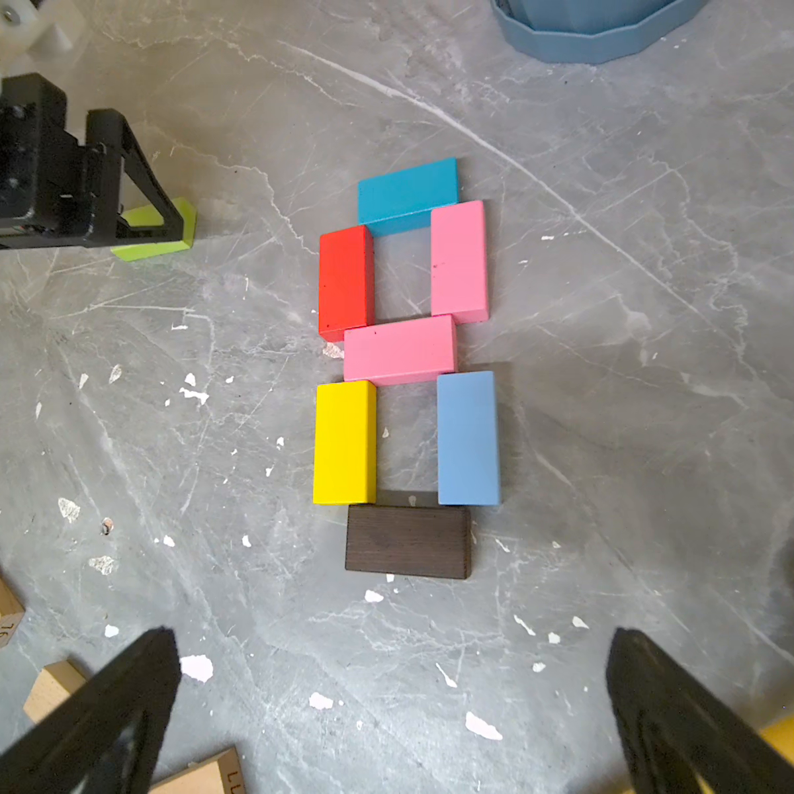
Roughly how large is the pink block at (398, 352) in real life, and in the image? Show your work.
True size ≈ 6.0 cm
Endpoints: (344, 359), (455, 345)
Size in the image = √((455 − 344)² + (359 − 345)²) = 112 px
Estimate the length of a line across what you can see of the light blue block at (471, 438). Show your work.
True size ≈ 2.8 cm
Endpoints: (437, 439), (497, 438)
Size in the image = √((497 − 437)² + (439 − 438)²) = 60 px
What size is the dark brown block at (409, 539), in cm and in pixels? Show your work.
True size ≈ 5.9 cm
Endpoints: (347, 536), (470, 543)
Size in the image = √((470 − 347)² + (543 − 536)²) = 123 px
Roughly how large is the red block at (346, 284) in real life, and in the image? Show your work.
True size ≈ 5.7 cm
Endpoints: (346, 229), (346, 329)
Size in the image = 329 − 229 = 100 px
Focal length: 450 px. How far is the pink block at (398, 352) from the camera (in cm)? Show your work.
Distance = focal length × true size ÷ size in the image = 450 × 6.0 ÷ 112 = 24.1 cm
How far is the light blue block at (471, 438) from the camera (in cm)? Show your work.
Distance = focal length × true size ÷ size in the image = 450 × 2.8 ÷ 60 = 21.0 cm
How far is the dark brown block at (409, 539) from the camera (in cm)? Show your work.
Distance = focal length × true size ÷ size in the image = 450 × 5.9 ÷ 123 = 21.6 cm
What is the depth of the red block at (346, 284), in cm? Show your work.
Distance = focal length × true size ÷ size in the image = 450 × 5.7 ÷ 100 = 25.6 cm
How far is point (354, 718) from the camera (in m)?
0.21
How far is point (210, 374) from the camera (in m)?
0.29
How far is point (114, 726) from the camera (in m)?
0.08
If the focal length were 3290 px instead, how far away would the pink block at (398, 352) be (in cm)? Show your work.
Distance = focal length × true size ÷ size in the image = 3290 × 6.0 ÷ 112 = 176.2 cm
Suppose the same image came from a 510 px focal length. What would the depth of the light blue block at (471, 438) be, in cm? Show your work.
Distance = focal length × true size ÷ size in the image = 510 × 2.8 ÷ 60 = 23.8 cm
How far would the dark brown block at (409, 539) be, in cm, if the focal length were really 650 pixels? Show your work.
Distance = focal length × true size ÷ size in the image = 650 × 5.9 ÷ 123 = 31.2 cm
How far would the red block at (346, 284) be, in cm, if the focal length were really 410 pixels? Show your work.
Distance = focal length × true size ÷ size in the image = 410 × 5.7 ÷ 100 = 23.4 cm
